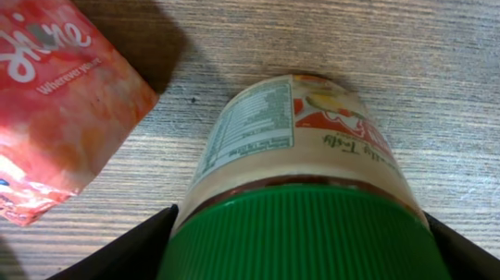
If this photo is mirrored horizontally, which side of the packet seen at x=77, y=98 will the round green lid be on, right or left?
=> left
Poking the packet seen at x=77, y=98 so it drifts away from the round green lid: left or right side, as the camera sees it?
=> right
